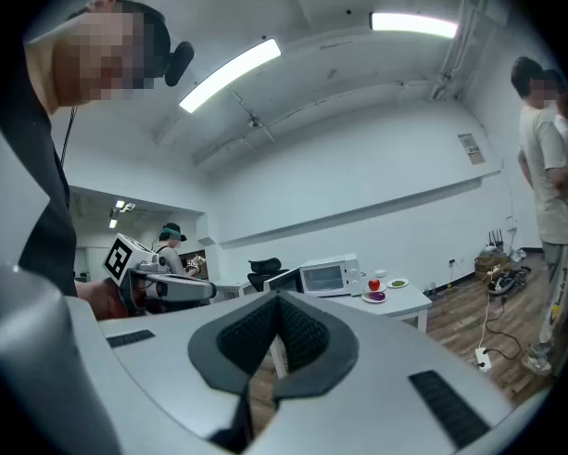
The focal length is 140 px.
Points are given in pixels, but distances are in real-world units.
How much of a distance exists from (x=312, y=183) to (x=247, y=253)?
1.661 m

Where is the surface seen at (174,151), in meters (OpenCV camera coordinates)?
(-2.091, -1.448, 2.067)

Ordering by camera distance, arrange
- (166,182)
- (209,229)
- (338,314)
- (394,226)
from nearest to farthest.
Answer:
(338,314)
(394,226)
(166,182)
(209,229)

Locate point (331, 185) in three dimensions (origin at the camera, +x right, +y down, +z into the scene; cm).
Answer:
(67.9, -59.7, 191.1)

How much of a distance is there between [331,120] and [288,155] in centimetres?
96.4

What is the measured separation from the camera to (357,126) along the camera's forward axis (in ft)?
5.841

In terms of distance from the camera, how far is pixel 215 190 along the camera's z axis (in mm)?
2781

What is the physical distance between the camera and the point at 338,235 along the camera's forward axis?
6.441 ft

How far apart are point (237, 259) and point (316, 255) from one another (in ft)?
4.946

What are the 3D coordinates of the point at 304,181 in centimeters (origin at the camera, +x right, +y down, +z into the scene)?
(31.2, -70.7, 206.5)

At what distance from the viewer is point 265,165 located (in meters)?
2.349

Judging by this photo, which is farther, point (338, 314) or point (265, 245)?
point (265, 245)

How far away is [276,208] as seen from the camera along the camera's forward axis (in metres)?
2.218

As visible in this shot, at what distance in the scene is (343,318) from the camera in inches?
2.57

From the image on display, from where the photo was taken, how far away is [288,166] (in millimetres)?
2178

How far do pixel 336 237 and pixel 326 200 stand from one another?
557 mm

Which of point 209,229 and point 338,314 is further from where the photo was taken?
point 209,229

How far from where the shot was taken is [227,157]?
8.451ft

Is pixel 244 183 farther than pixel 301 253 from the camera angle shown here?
Yes

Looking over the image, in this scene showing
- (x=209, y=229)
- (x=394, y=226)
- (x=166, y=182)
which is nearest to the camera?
(x=394, y=226)

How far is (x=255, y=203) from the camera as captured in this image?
2.374 m

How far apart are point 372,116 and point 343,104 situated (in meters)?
0.524

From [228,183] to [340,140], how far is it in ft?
7.207
